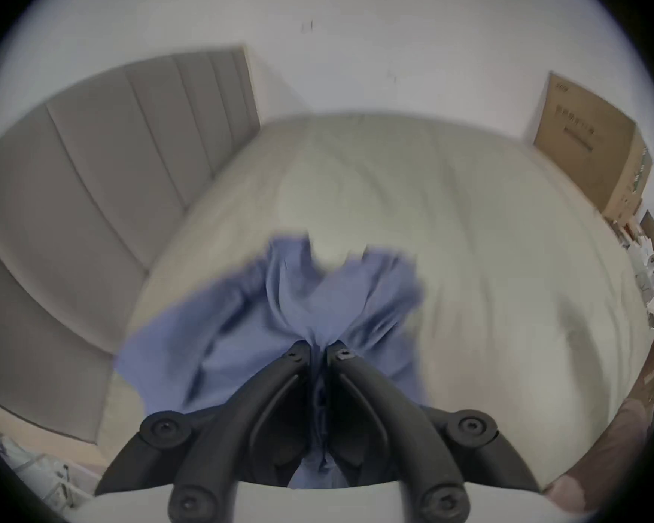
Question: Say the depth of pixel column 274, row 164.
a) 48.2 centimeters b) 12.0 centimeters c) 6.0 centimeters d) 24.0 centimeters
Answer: a

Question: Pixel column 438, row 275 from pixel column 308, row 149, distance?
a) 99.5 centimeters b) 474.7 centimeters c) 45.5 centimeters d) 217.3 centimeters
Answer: c

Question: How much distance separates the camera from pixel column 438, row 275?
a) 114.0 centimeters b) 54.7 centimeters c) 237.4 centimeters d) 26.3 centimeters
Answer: d

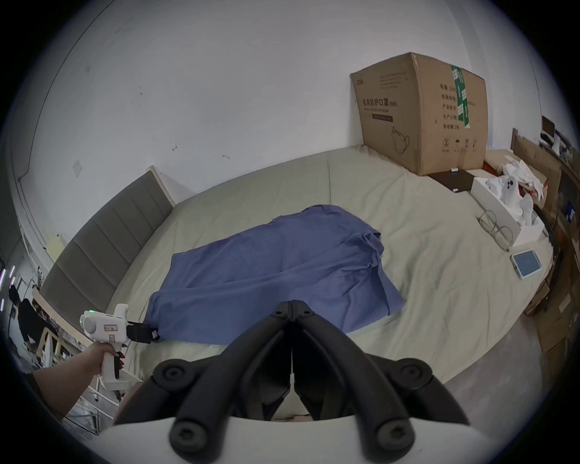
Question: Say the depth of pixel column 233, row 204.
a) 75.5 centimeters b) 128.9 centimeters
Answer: a

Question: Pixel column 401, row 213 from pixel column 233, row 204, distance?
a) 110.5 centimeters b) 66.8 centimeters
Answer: b

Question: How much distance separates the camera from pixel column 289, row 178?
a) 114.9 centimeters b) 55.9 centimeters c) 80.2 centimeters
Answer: c

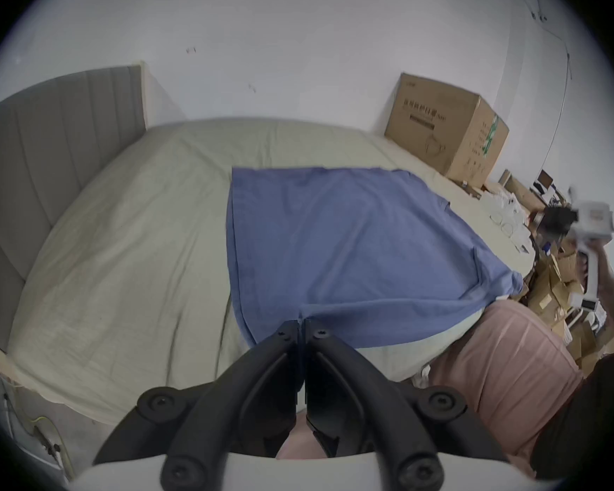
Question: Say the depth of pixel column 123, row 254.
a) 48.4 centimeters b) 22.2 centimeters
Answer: b

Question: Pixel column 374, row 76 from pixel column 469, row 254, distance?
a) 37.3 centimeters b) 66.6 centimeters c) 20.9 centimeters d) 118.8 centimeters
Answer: d

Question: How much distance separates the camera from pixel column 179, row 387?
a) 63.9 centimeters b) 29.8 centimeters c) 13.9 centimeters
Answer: c

